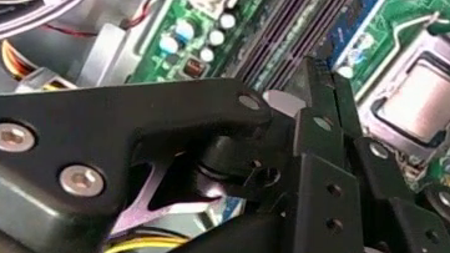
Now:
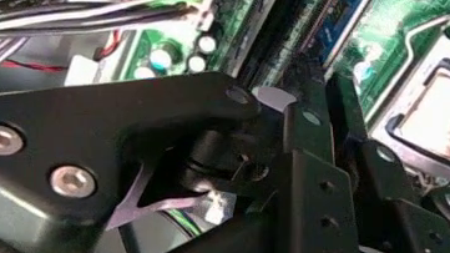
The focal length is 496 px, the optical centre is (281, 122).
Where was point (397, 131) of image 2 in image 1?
[380, 112]
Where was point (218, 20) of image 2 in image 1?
[239, 2]
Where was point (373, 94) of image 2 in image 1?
[362, 78]
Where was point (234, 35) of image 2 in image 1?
[250, 16]
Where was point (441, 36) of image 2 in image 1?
[424, 32]
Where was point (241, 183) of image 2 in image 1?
moved
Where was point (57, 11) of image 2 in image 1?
out of view
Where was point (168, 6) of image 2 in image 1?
out of view
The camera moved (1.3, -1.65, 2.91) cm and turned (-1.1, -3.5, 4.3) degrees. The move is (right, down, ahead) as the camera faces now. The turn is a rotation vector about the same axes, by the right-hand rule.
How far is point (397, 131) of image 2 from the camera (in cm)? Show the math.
In image 1: (380, 112)
Lens distortion: small
Corrected for the turn = (380, 112) rotated by (1.1, 3.5, -4.3) degrees = (411, 94)
Parallax in y = 94 − 131 = -37 px
Pixels from centre = 94 − 122 = -28 px
Depth = (focal length × move down − pixels from centre × move ahead) / parallax = (496 × (-1.65) − (-28) × 2.91) / (-37) = (-818.4 − (-81.48)) / (-37) = -736.92 / (-37) = 19.9 cm
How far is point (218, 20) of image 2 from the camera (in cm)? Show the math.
In image 1: (239, 2)
Lens distortion: small
Corrected for the turn = (239, 2) rotated by (1.1, 3.5, -4.3) degrees = (260, -5)
Parallax in x = 260 − 218 = 42 px
Pixels from centre = 260 − 281 = -21 px
Depth = (focal length × move right − pixels from centre × move ahead) / parallax = (496 × 1.3 − (-21) × 2.91) / 42 = (644.8 − (-61.11)) / 42 = 705.91 / 42 = 16.8 cm
